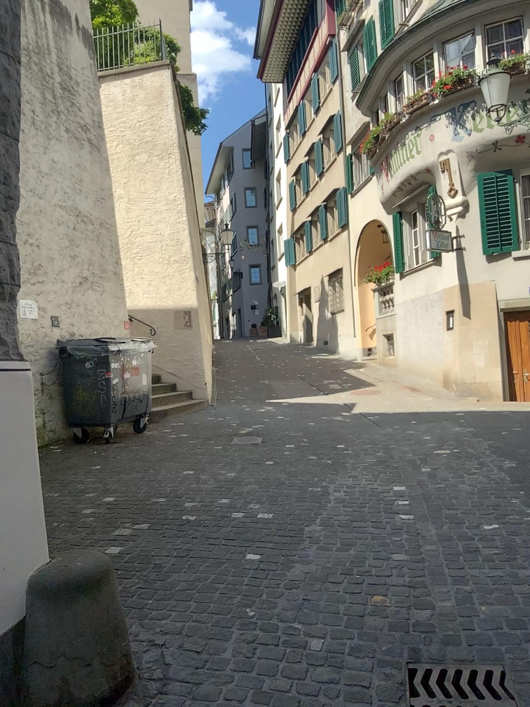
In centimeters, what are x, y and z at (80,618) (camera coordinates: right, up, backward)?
(-65, -94, -207)

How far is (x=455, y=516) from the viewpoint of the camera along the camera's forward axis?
4.00m

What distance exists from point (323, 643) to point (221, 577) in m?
0.83

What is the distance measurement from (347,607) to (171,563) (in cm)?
109

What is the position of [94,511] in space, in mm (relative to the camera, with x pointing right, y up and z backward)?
(-1271, -1177, -4344)

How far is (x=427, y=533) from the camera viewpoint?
3.71m

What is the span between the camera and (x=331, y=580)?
121 inches

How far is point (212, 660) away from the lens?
2340 mm

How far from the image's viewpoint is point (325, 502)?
4.48 meters

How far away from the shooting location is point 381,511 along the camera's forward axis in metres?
4.21

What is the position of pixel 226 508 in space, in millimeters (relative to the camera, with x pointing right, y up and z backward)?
(-296, -1168, -4387)

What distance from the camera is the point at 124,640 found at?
7.13 ft

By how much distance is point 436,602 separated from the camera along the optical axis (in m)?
2.79

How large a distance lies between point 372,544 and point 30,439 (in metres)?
2.22

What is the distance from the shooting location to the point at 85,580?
2113mm
